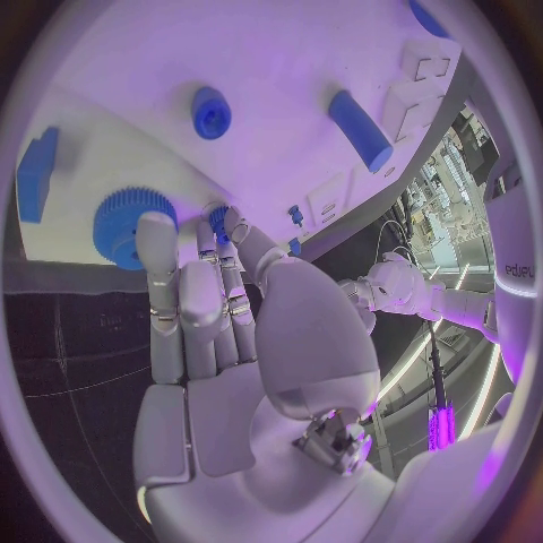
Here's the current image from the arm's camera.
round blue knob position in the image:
<210, 111>
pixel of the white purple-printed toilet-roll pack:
Can't see any white purple-printed toilet-roll pack.
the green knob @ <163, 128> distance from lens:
Not found.
